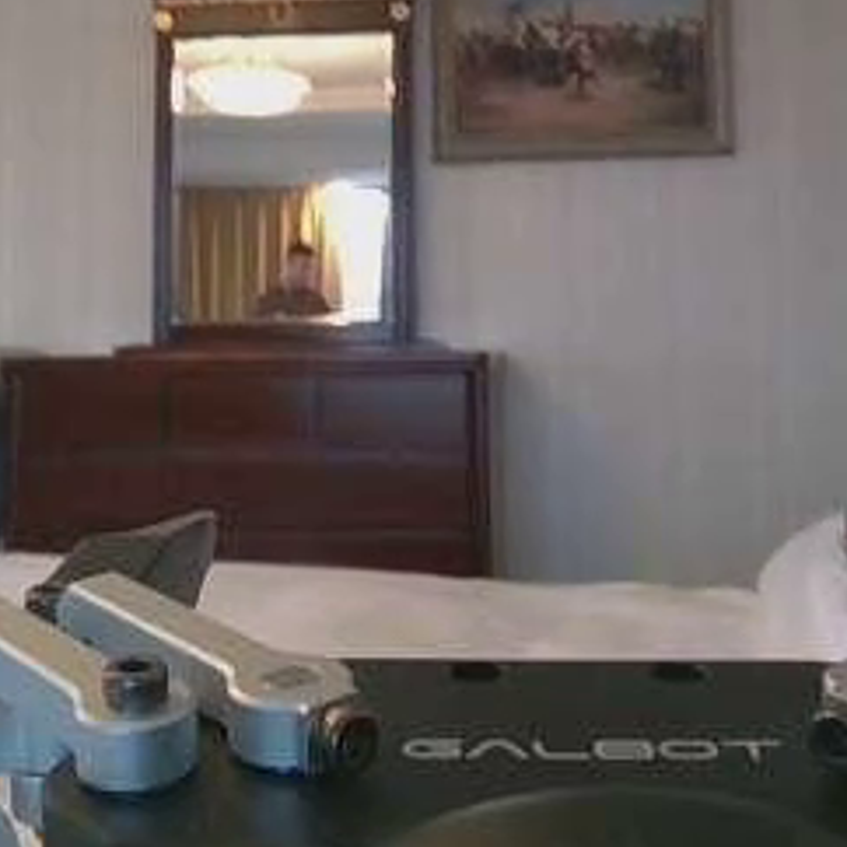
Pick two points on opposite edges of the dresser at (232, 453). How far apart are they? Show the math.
Real size ~ 109.7 cm
Edge pixels: (13, 448), (489, 461)
Apparent size = sqrt((489 - 13)**2 + (461 - 448)**2) = 476 px
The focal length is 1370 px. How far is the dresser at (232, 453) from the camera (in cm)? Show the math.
Distance from the camera = focal length * real size / apparent size = 1370 * 109.7 / 476 = 315.7 cm
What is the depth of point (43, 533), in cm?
313.4
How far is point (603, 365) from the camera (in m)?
3.476
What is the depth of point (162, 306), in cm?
354.2
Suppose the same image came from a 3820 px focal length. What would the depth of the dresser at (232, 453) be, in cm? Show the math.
Distance from the camera = focal length * real size / apparent size = 3820 * 109.7 / 476 = 880.4 cm
